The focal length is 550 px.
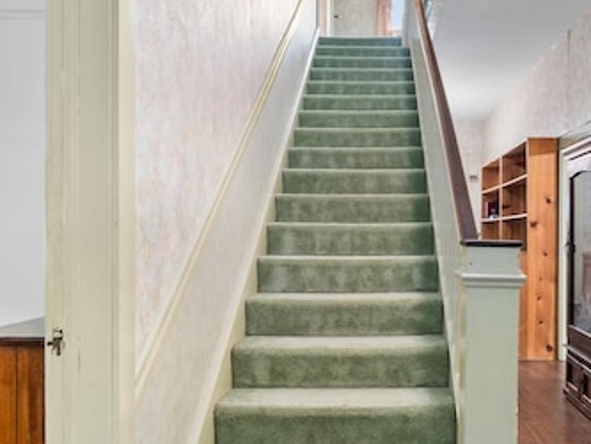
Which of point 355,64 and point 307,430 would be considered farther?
point 355,64

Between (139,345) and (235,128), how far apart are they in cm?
124

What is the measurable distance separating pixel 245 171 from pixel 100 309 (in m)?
1.35

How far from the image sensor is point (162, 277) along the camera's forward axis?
177 cm

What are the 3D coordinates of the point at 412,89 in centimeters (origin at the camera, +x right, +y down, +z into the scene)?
(103, -114, 474)

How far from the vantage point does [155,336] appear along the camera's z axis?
5.58ft

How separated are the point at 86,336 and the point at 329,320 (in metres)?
1.29

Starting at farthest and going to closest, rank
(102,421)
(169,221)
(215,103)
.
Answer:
(215,103) > (169,221) > (102,421)

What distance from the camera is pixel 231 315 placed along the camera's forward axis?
97.1 inches

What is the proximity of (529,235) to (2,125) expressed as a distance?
4221 millimetres

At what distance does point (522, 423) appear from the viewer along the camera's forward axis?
318cm

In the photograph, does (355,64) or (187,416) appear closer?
(187,416)

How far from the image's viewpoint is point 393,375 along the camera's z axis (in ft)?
7.54

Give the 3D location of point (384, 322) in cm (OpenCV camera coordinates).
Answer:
(42, 47, 254)

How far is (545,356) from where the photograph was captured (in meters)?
4.94

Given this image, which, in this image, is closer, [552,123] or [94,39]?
[94,39]

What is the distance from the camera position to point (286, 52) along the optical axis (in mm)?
3836

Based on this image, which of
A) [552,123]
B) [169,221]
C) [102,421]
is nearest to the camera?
[102,421]

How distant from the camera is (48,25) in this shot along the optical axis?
1.56m

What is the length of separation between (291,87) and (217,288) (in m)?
2.21

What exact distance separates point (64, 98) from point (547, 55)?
5079mm

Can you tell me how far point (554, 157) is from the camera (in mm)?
4975

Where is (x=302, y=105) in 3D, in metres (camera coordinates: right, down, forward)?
(0.08, -0.92, 4.53)
